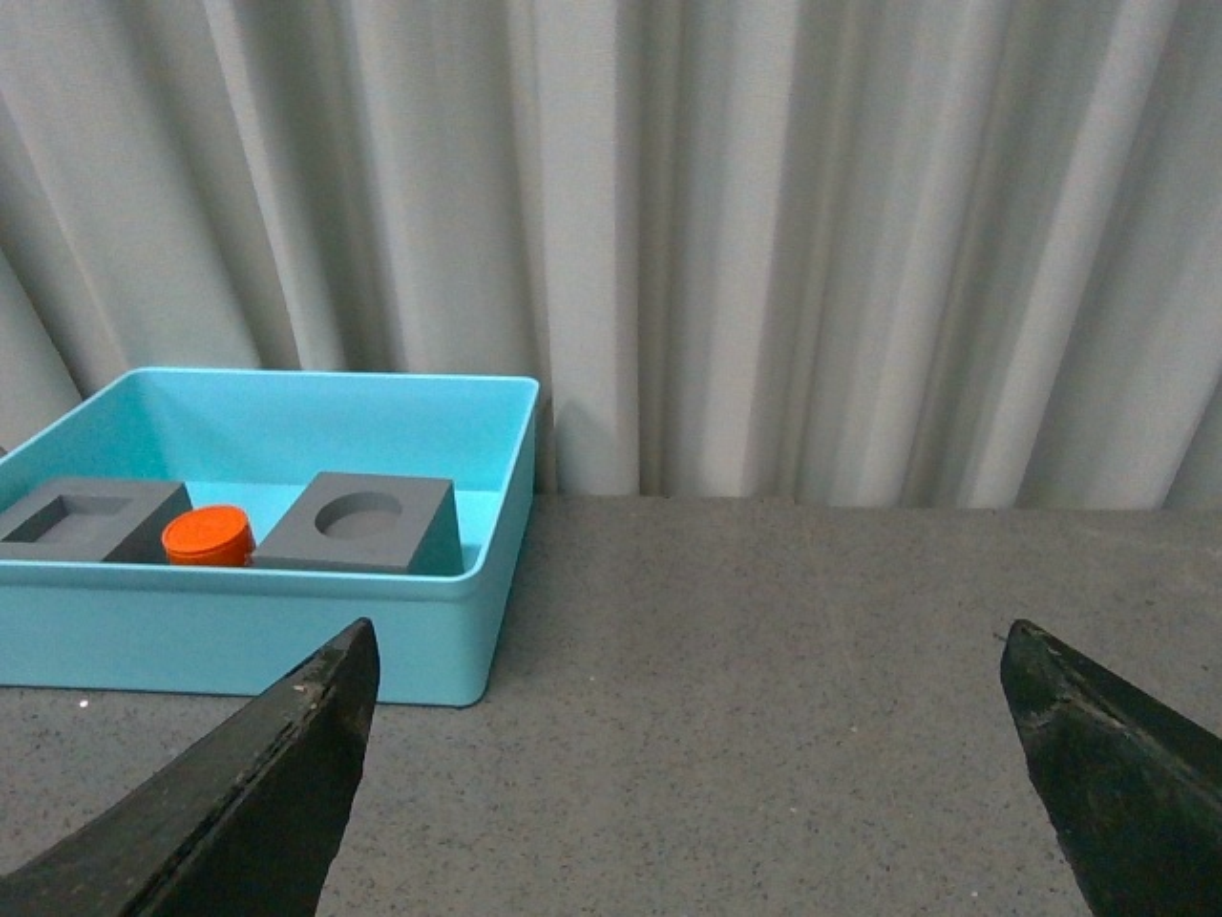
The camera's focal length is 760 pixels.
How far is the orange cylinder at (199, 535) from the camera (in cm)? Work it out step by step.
Physical size ≈ 4.8 cm
Endpoints: (161, 535), (251, 535)
Size in pixels = 251 - 161 = 90 px
Distance from the camera = focal length × physical size / size in pixels = 760 × 4.8 / 90 = 40.5 cm
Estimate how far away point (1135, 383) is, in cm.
56.9
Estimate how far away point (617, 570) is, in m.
0.54
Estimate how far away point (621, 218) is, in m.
0.51
